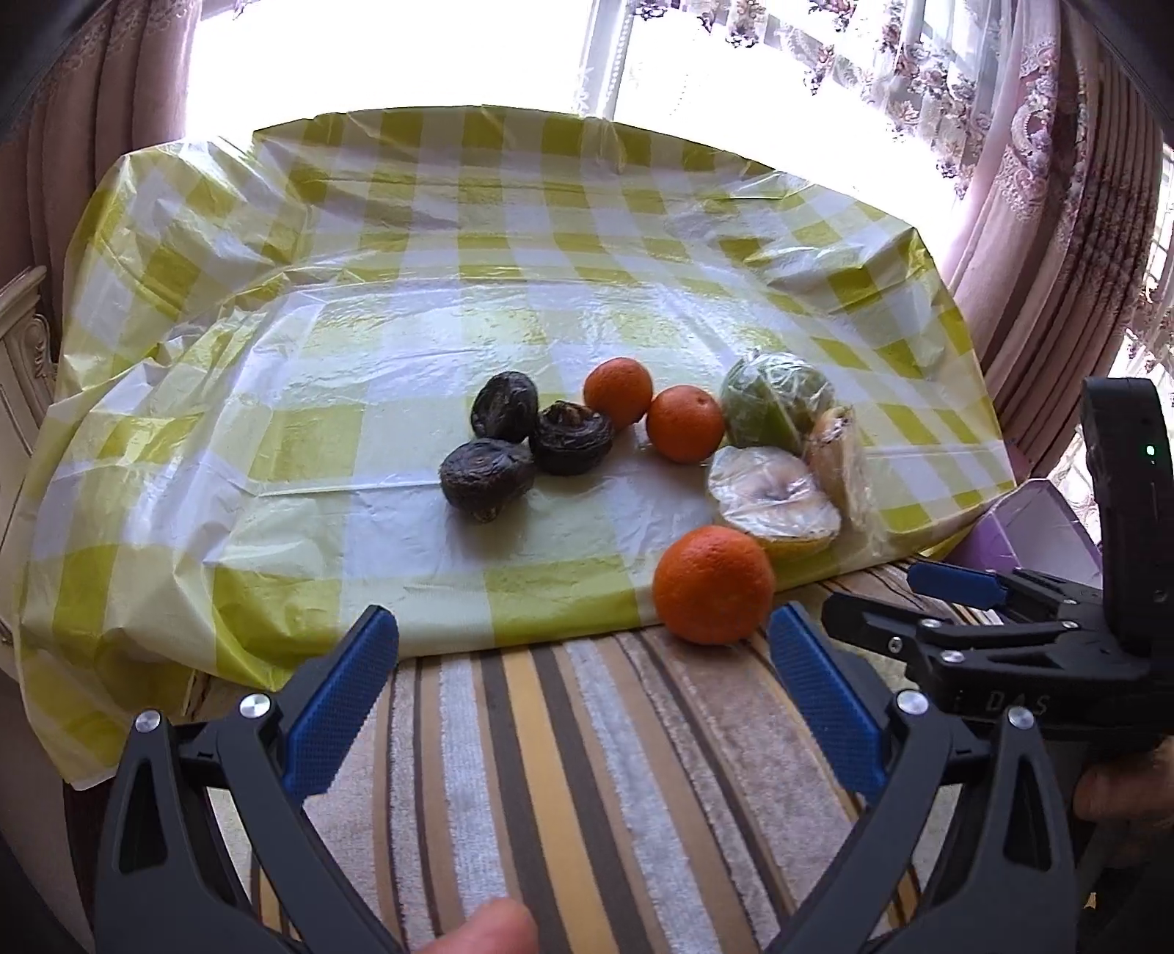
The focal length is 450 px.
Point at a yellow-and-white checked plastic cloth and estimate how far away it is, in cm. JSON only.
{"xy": [287, 319], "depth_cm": 27.6}
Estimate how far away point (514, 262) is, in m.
0.406
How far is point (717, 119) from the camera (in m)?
0.557
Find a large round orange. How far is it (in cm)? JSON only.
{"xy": [715, 577], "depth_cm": 14.6}
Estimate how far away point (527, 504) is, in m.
0.198
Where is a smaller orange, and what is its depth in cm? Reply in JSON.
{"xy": [617, 389], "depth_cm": 22.0}
